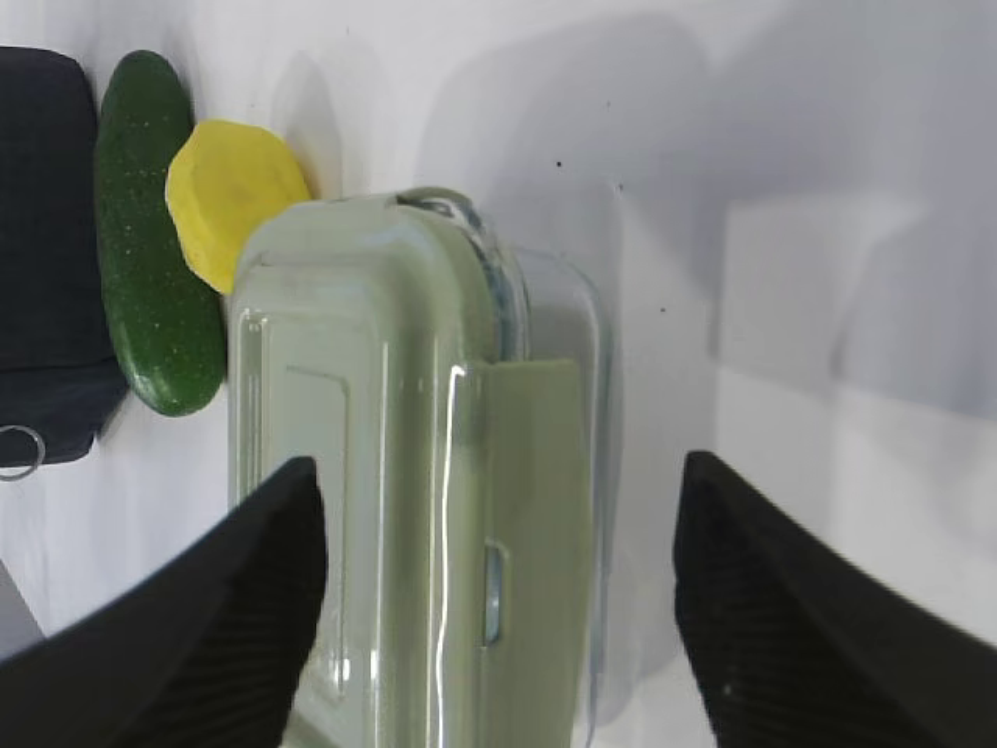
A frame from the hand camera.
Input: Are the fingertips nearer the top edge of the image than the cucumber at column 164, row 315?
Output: No.
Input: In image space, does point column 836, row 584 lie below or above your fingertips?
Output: In the camera image, point column 836, row 584 is below the fingertips.
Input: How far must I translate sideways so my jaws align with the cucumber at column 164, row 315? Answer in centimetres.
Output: 13.8 centimetres to the left or so.
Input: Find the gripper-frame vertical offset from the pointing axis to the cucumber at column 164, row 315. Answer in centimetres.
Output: Go 5.1 centimetres down.
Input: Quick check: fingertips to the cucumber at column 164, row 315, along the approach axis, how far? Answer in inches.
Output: That'd be 8.3 inches.
